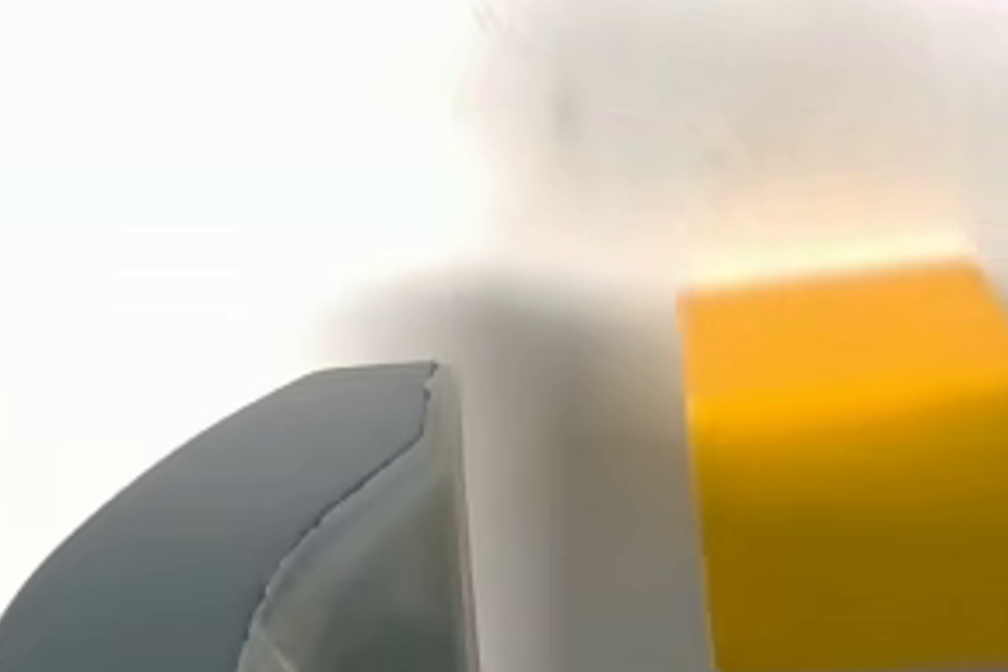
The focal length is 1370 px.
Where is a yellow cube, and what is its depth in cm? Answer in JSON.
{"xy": [859, 404], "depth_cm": 15.9}
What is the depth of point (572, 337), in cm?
20.0
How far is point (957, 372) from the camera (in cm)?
15.8
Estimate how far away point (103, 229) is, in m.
0.20
